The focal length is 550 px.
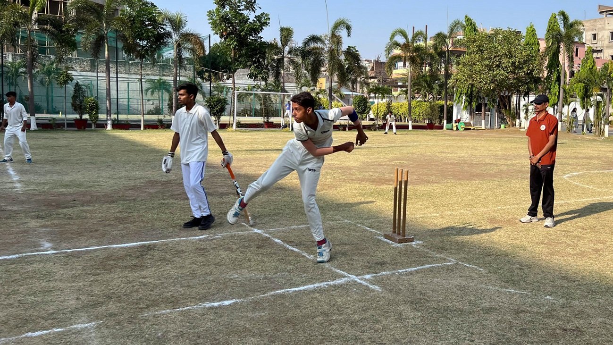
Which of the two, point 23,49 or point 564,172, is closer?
point 564,172

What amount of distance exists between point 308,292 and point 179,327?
127 centimetres

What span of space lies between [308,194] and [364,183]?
6348 millimetres

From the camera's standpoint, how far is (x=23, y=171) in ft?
44.0

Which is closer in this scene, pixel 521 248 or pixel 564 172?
pixel 521 248

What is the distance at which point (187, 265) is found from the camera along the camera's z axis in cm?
575

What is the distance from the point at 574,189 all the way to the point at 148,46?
3300 cm

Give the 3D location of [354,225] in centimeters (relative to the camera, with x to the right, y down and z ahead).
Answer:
(68, 75, 782)

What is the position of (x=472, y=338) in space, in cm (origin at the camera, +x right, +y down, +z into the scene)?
(121, 121, 403)

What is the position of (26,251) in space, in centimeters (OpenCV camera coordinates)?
(-315, 89, 622)

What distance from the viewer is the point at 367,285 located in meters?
5.16

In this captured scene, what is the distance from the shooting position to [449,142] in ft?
93.4

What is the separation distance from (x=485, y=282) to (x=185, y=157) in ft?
13.6

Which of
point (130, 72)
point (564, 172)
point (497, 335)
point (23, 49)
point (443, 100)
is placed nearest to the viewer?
point (497, 335)

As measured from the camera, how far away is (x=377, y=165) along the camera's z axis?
16.0m

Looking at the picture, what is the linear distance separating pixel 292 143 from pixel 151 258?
6.49 feet

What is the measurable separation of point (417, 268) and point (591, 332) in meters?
1.87

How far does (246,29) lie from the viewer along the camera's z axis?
4178 centimetres

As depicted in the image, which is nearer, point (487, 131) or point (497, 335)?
point (497, 335)

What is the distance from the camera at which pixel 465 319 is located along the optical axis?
4.38 m

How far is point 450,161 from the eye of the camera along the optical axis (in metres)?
17.5

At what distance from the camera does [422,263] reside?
19.5 ft

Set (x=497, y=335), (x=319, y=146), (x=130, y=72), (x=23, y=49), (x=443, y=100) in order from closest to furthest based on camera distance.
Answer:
(x=497, y=335)
(x=319, y=146)
(x=23, y=49)
(x=130, y=72)
(x=443, y=100)
